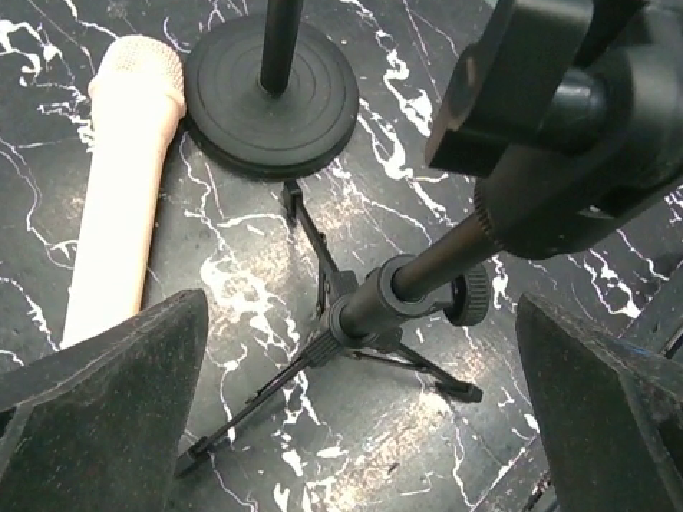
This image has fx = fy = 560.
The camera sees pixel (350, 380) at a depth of 319 millimetres.
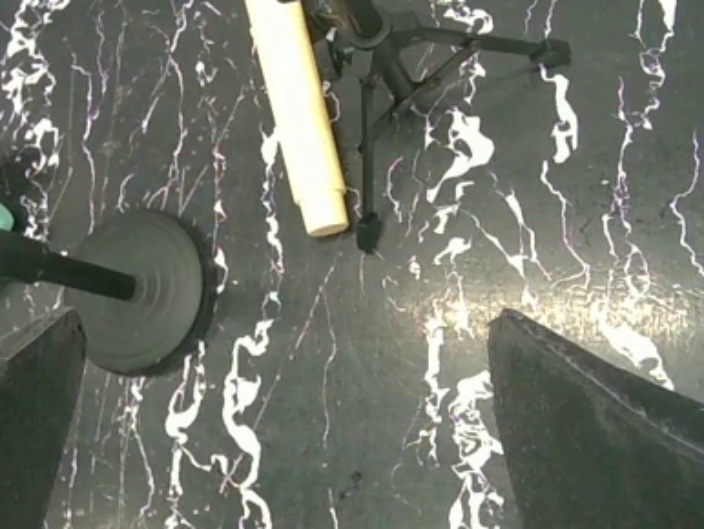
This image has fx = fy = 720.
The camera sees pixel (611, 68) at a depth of 408 millimetres.
